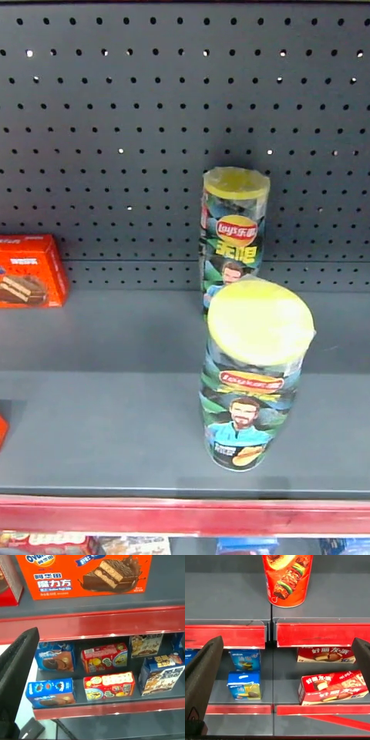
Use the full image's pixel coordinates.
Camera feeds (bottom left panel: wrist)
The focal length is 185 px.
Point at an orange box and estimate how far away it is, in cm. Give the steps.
Location: (84, 568)
Edges: (22, 571), (148, 571)
Apparent size = 148 − 22 = 126 px
Actual size ≈ 17.8 cm
Depth = focal length × actual size / apparent size = 185 × 17.8 / 126 = 26.1 cm
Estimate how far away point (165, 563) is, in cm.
33.8
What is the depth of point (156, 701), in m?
0.591
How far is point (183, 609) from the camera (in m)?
0.272
